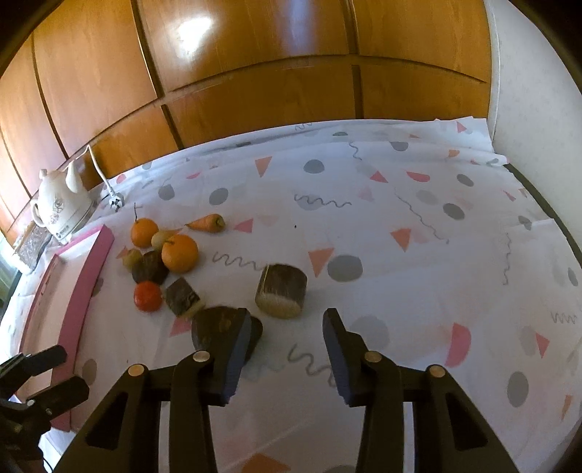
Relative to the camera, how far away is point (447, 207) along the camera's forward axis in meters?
0.215

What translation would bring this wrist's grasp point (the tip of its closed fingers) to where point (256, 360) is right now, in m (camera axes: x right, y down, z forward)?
(-0.022, 0.039, 0.015)

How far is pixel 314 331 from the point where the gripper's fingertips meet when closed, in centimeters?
3.7

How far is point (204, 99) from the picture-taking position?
341 millimetres

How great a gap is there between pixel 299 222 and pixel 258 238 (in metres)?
0.047

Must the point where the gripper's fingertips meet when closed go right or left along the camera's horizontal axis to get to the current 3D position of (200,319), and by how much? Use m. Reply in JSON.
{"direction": "left", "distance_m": 0.060}

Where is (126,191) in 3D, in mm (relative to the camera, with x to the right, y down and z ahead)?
(-364, -142, 402)

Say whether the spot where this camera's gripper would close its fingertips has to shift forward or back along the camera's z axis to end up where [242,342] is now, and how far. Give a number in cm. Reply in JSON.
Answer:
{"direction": "back", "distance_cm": 3.4}

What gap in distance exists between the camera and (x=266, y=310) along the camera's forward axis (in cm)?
16.0

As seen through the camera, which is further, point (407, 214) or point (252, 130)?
point (252, 130)

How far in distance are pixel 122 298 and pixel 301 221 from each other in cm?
21.7

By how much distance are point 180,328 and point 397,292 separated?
182 mm

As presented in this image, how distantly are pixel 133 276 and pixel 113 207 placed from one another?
0.270 m

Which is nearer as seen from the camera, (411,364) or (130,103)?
(411,364)

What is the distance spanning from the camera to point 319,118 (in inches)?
15.08

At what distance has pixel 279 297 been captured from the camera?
14.5cm

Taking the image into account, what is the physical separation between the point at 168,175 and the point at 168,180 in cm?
2.4

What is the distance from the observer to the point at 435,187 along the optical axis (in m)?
0.242

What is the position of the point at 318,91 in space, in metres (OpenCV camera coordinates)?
(0.061, -0.308, 0.340)

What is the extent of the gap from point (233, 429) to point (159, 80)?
21.25 inches

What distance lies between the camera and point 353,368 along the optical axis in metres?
0.073

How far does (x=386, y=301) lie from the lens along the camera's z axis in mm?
158

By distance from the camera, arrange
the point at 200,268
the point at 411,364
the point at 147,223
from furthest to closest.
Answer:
the point at 147,223 > the point at 200,268 > the point at 411,364

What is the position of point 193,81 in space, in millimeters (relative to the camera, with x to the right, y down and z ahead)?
(-178, -330, 307)

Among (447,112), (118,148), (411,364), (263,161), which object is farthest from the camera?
(118,148)

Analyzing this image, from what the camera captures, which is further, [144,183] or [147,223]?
[144,183]

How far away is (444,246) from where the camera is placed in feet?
0.592
